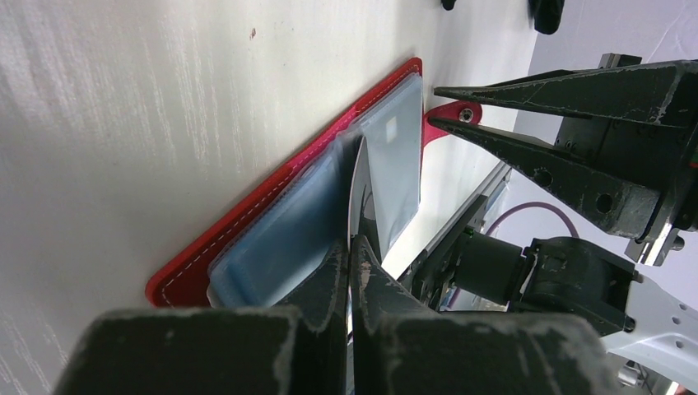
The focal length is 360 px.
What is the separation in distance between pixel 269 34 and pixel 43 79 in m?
0.057

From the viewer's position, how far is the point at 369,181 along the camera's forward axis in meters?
0.171

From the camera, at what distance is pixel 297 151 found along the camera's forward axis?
129mm

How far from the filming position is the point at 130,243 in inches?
3.41

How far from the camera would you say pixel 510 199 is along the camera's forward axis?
2.115ft

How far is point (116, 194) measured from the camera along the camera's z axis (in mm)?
80

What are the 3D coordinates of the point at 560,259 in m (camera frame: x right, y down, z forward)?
(0.181, 0.054, 0.311)

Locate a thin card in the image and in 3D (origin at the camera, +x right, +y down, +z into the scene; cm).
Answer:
(359, 185), at (0.2, -0.6, 15.7)

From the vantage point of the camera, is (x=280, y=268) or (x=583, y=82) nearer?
(x=280, y=268)

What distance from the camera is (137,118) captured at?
7.9cm

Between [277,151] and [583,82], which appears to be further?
[583,82]

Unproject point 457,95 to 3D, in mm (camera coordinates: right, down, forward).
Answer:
(57, -57, 199)

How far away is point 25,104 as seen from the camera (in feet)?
0.207

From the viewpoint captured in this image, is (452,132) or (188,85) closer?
(188,85)

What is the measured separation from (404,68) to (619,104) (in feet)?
0.300

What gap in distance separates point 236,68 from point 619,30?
56.6 cm

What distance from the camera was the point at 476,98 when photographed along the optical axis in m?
0.190

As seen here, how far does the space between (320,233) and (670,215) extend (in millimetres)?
134
